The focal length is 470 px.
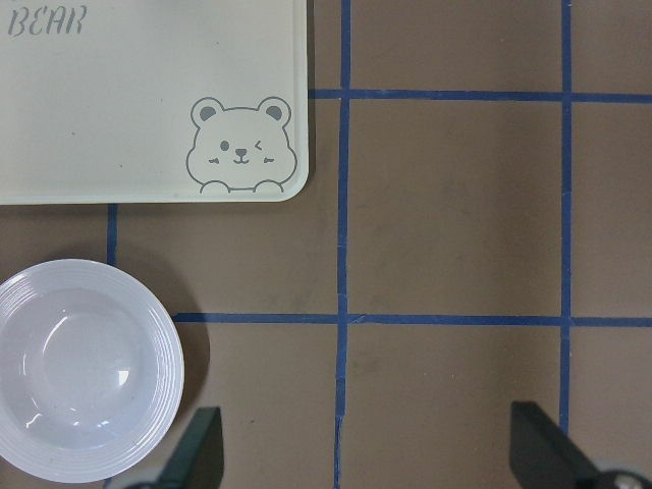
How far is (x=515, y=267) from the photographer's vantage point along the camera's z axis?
1.666 ft

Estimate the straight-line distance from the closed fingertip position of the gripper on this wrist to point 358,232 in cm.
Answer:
35.5

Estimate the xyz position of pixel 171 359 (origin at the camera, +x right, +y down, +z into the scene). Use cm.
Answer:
(-15.8, 11.6, 47.8)

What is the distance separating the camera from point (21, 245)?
0.508m

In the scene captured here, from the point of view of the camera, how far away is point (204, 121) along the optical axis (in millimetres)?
504

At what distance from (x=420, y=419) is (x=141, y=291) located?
320 mm

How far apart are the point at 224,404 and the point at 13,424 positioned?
213 mm

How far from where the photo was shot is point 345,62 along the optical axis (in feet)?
1.662

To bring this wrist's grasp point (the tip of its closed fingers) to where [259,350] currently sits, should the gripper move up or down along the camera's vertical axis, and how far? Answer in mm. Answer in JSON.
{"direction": "down", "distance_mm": 56}

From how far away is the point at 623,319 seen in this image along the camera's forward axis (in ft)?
1.667

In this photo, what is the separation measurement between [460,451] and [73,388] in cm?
41.8

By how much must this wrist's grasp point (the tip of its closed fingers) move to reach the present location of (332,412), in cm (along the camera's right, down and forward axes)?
(-0.7, 12.2, 34.7)

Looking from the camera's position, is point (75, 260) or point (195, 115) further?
point (195, 115)

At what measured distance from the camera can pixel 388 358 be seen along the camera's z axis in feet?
1.665

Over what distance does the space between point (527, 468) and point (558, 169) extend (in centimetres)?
44.3

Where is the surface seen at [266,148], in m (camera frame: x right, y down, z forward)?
(-0.066, -0.103, 0.504)

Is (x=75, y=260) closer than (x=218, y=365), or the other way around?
(x=75, y=260)

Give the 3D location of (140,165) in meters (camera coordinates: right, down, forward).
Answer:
(-0.200, -0.084, 0.504)

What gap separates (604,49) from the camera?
0.507 m

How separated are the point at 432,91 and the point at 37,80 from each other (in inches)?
16.62

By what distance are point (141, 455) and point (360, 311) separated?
26.7 centimetres

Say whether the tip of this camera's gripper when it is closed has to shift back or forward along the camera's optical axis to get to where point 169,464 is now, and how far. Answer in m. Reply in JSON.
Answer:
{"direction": "back", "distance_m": 0.046}

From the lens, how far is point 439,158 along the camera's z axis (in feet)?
1.665

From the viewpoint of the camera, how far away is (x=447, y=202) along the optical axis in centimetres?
50.8
